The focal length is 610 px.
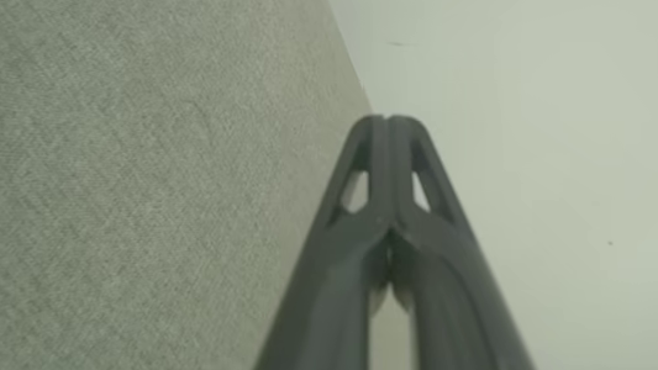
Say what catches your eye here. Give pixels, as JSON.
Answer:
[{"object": "triangular cut-out", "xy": [353, 191]}]

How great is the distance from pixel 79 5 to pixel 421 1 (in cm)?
48.1

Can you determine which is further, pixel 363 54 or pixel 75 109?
pixel 363 54

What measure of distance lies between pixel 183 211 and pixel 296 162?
0.346 ft

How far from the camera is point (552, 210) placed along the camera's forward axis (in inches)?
30.89

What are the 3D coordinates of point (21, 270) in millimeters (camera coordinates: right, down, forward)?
(-81, 22, 168)

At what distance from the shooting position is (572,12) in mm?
596

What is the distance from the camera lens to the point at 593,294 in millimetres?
879

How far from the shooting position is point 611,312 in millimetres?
901

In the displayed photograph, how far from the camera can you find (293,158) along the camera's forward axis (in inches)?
12.74

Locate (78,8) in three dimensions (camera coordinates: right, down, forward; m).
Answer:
(-0.080, -0.056, 0.187)

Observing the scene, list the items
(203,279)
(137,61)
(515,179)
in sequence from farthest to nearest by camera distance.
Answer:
(515,179) > (203,279) > (137,61)

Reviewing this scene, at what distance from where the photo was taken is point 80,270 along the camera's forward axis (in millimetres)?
185

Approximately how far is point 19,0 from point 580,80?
2.007ft

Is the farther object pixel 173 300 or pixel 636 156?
pixel 636 156

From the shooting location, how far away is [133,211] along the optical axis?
20.4 cm

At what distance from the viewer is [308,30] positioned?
0.389 meters

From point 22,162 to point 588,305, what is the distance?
2.883 ft
